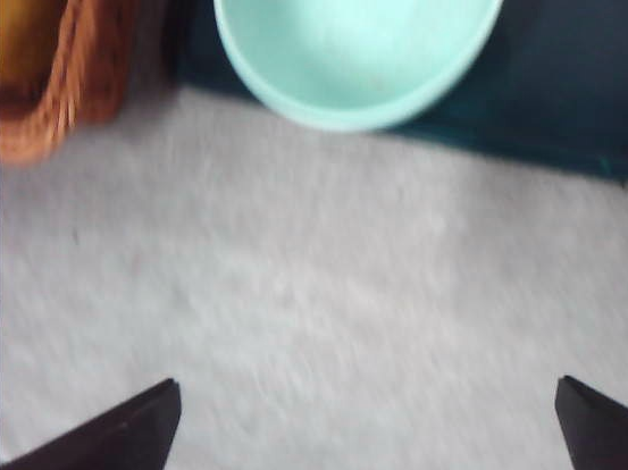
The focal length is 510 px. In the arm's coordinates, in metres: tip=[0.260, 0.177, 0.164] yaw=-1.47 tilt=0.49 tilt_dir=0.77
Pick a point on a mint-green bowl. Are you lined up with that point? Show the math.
Mint-green bowl: at (337, 65)
Where the gripper would land: (454, 333)
Gap right in the picture ~ -0.057 m
Gap up in the picture ~ 0.133 m
Picture right, in the arm's axes = (cos(yaw), sin(yaw)) = (cos(-1.47), sin(-1.47)) = (0.101, -0.995)
Picture up, in the arm's axes = (-sin(yaw), cos(yaw)) = (0.995, 0.101)
Move = gap right * picture right + gap up * picture up = -0.057 * (0.101, -0.995) + 0.133 * (0.995, 0.101) = (0.127, 0.070) m
Target = tip + move = (0.260, 0.177) + (0.127, 0.070) = (0.387, 0.247) m
Length of the move = sqrt(0.127**2 + 0.070**2) = 0.145 m
Lined up (within 0.02 m)? 0.145 >= 0.02, so no
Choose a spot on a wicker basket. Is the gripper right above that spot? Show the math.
Wicker basket: at (88, 80)
Where the gripper would land: (454, 333)
Gap right in the picture ~ -0.162 m
Gap up in the picture ~ 0.118 m
Picture right, in the arm's axes = (cos(yaw), sin(yaw)) = (cos(-1.47), sin(-1.47)) = (0.101, -0.995)
Picture up, in the arm's axes = (-sin(yaw), cos(yaw)) = (0.995, 0.101)
Move = gap right * picture right + gap up * picture up = -0.162 * (0.101, -0.995) + 0.118 * (0.995, 0.101) = (0.101, 0.173) m
Target = tip + move = (0.260, 0.177) + (0.101, 0.173) = (0.361, 0.350) m
Length of the move = sqrt(0.101**2 + 0.173**2) = 0.200 m
Lined up (within 0.02 m)? 0.200 >= 0.02, so no
